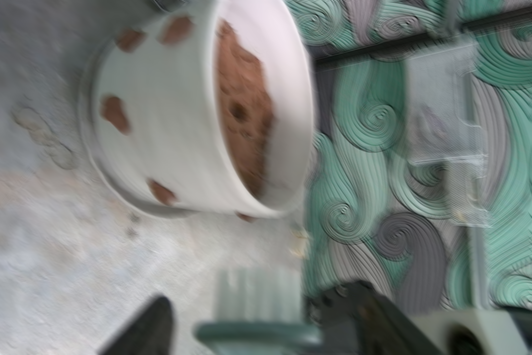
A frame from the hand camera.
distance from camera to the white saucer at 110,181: 10.1 inches.
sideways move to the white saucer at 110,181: Left by 6.4 inches.
